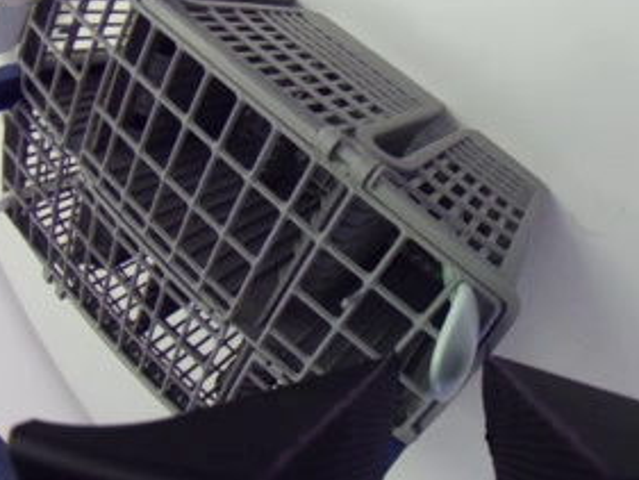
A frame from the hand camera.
Need depth of the basket at column 214, row 160 from the camera.
A) 7.4 cm B) 15.0 cm
B) 15.0 cm
What's the spatial distance between the point at column 344, row 362 and the basket at column 214, row 160?
A) 25.5 cm B) 7.1 cm C) 13.5 cm
B) 7.1 cm
From this vantage point, how far off is the point at column 139, row 110?
A) 17.0 cm B) 10.7 cm
A) 17.0 cm
Please tell me the depth of the point at column 344, row 362 as seen from the camera.
A) 15.4 cm B) 100.4 cm C) 28.7 cm D) 53.7 cm
A) 15.4 cm
Let me know the depth of the point at column 612, row 48.
A) 38.4 cm B) 80.9 cm C) 18.2 cm D) 170.6 cm
C) 18.2 cm
